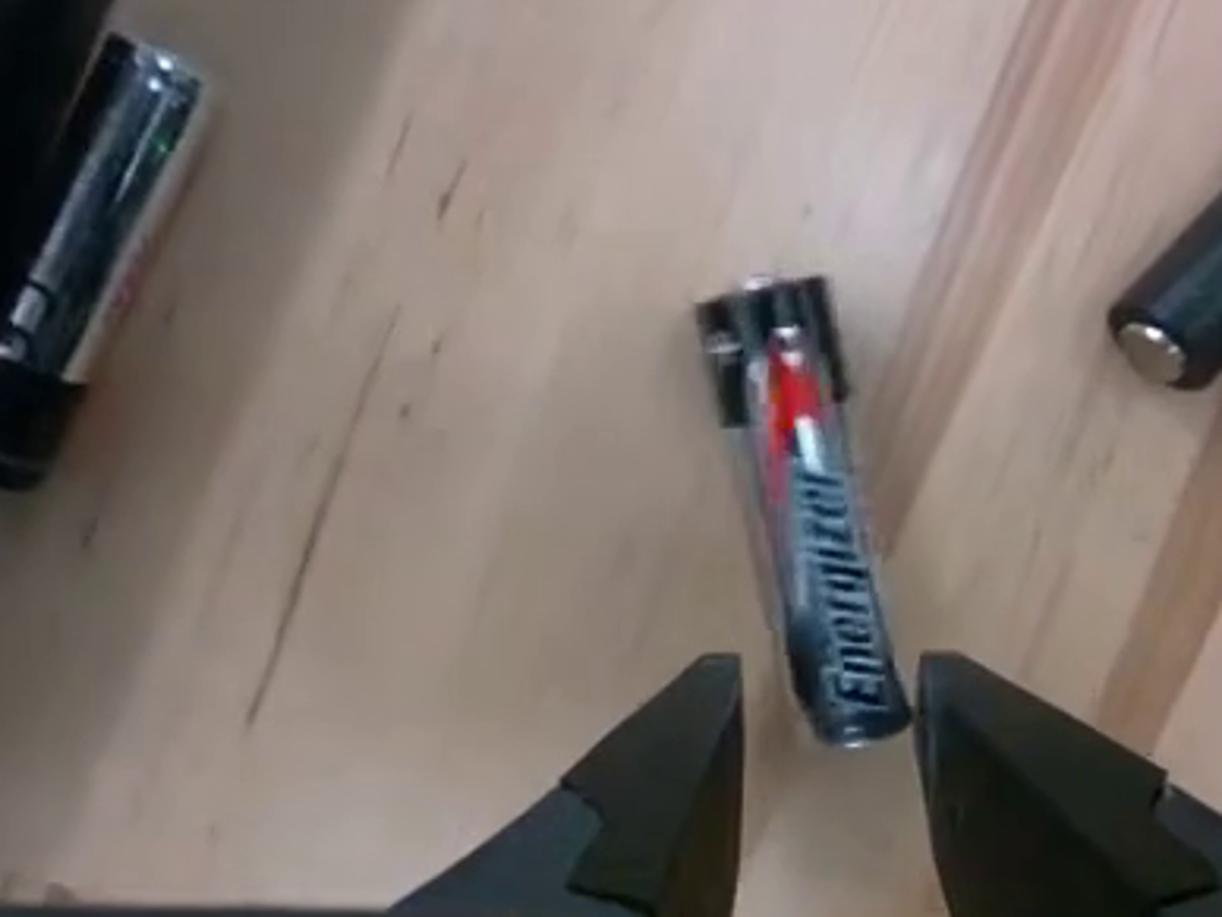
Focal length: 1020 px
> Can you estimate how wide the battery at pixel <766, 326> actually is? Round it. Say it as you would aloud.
One centimetre
